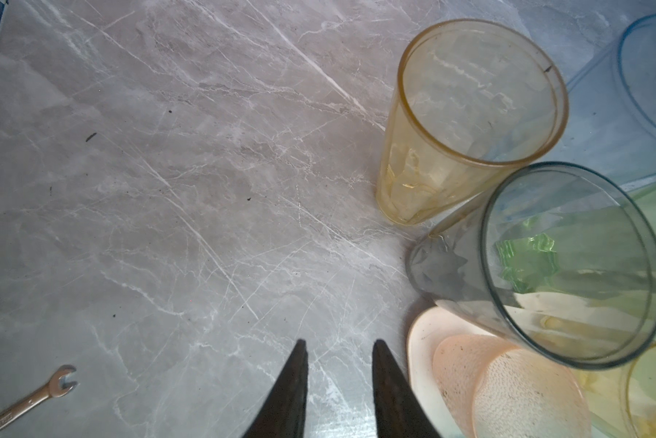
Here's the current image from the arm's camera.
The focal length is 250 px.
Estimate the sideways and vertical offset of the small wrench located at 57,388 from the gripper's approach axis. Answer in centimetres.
left: 23.4 cm, down: 12.4 cm
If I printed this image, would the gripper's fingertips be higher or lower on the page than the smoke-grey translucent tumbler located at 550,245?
lower
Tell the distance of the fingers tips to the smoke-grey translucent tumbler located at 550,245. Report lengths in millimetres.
around 148 mm
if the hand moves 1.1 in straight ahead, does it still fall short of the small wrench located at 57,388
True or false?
true
